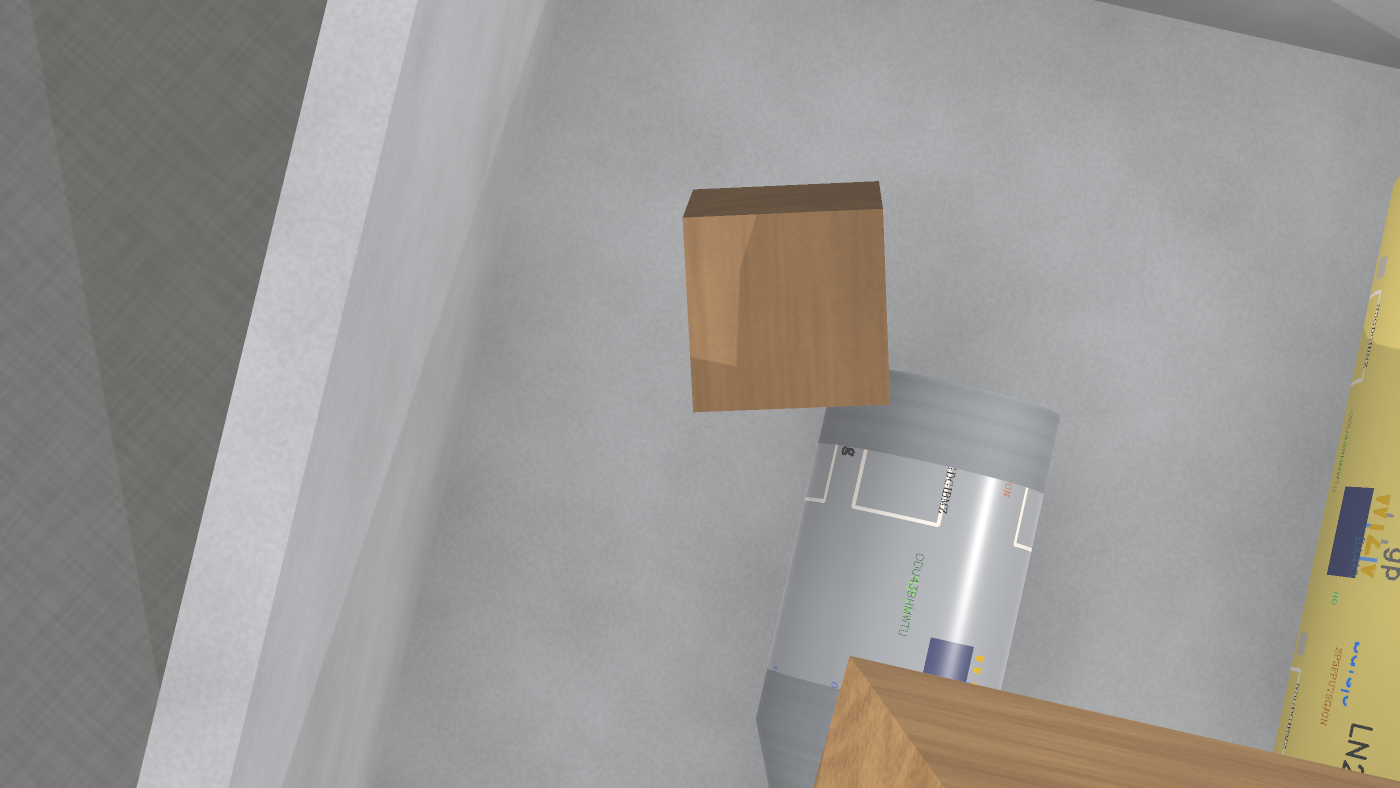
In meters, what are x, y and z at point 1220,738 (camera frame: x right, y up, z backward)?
(0.101, -0.067, -0.484)

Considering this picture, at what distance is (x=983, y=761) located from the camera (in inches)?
13.50

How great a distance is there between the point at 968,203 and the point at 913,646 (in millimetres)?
97

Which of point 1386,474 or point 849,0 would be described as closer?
point 1386,474

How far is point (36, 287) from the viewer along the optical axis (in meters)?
0.494

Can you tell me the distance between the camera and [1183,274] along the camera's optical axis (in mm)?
490

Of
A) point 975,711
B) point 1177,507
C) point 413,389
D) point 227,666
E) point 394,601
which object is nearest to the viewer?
point 227,666

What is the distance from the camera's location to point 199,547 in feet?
1.051

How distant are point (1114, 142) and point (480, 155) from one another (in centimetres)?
13.7

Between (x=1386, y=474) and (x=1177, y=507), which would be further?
(x=1177, y=507)

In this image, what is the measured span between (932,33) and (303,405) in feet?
0.691

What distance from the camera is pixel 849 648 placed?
444 millimetres

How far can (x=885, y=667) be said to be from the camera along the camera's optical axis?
38.6cm

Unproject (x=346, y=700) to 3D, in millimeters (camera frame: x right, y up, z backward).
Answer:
(-59, -51, -414)

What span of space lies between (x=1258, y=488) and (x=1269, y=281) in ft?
0.134

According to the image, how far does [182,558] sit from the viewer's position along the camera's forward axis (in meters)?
0.490

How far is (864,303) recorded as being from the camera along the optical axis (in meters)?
0.419
